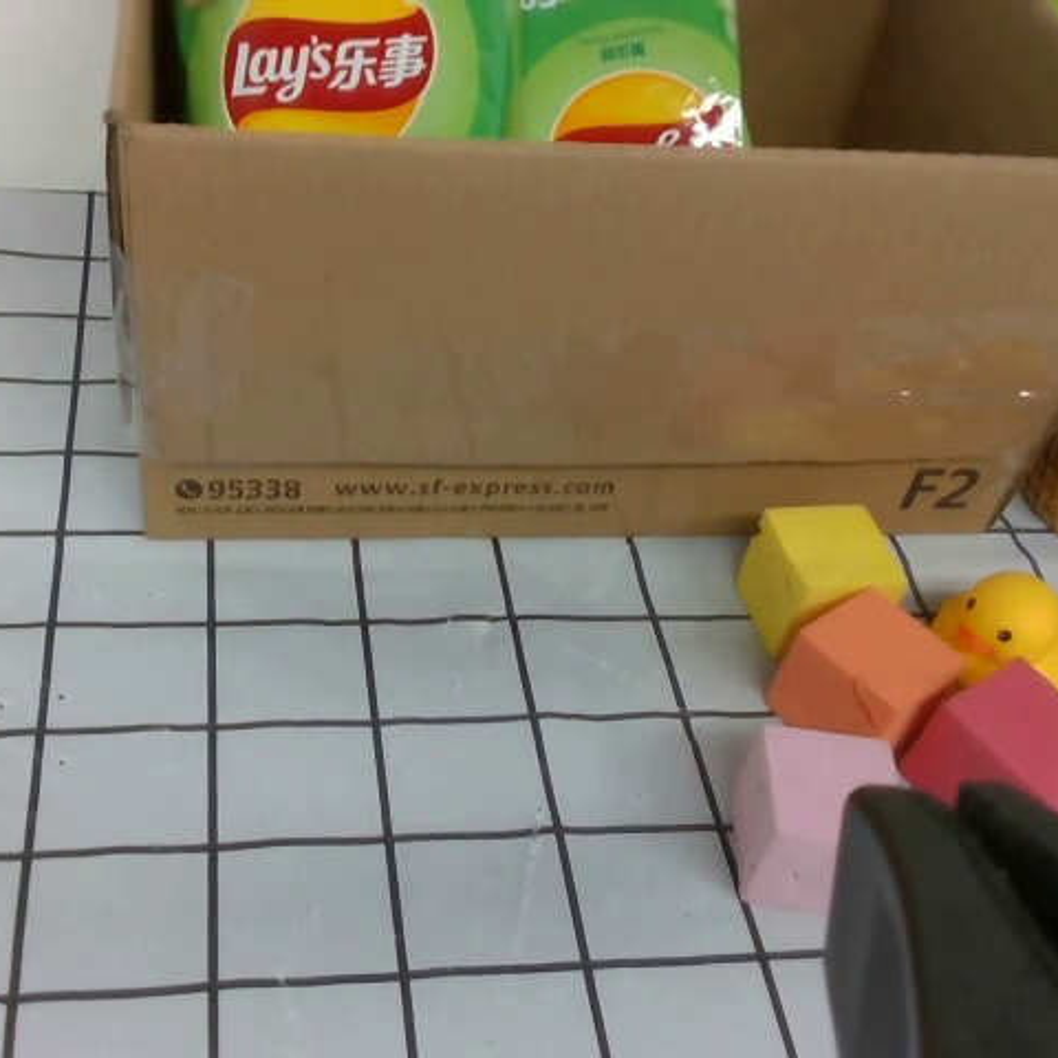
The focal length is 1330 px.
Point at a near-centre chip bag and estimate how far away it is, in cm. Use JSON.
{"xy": [353, 67], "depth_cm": 41.4}
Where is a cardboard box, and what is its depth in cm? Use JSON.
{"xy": [389, 340], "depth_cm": 39.8}
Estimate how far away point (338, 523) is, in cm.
46.1
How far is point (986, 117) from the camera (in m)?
0.477
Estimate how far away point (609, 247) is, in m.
0.380
